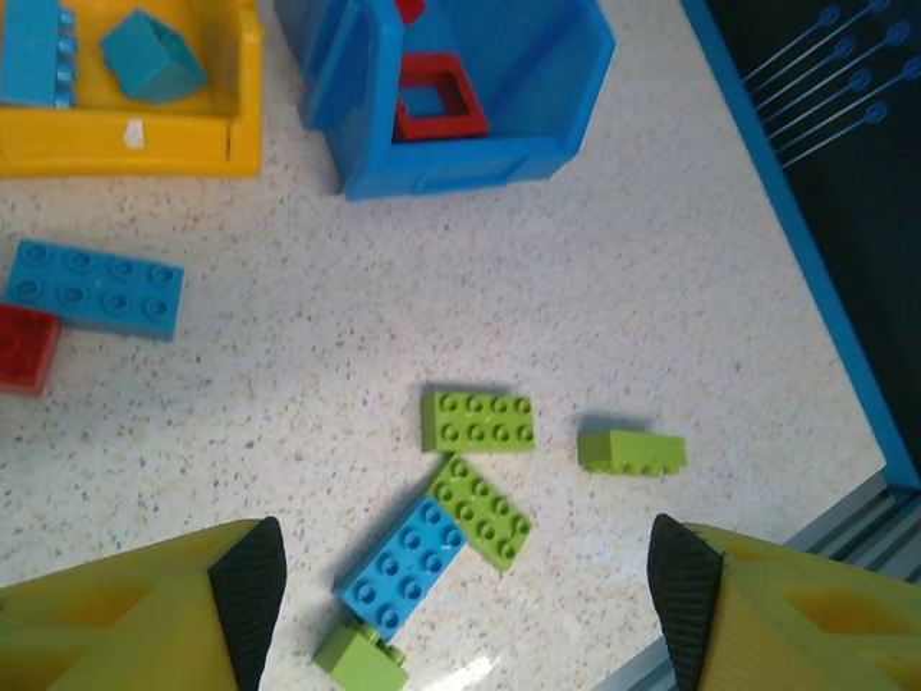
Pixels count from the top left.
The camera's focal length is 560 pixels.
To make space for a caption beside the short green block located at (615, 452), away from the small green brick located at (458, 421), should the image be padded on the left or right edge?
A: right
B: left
A
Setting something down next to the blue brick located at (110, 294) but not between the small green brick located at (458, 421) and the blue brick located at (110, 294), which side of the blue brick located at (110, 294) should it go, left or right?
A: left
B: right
A
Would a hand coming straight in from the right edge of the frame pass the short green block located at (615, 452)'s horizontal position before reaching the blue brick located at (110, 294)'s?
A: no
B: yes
B
